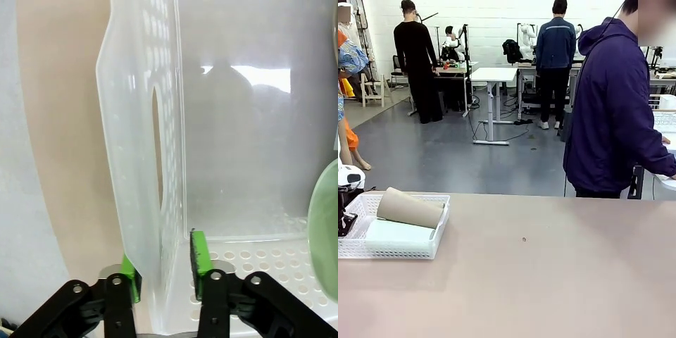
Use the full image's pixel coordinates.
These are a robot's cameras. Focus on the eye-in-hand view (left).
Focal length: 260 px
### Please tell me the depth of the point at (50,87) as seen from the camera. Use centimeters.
Roughly 14.1 cm

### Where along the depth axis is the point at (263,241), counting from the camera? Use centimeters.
Roughly 18.7 cm

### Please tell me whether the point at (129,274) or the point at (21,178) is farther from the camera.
The point at (21,178)

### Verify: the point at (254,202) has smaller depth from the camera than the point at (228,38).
No

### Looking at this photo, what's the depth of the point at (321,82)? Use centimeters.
Roughly 12.9 cm

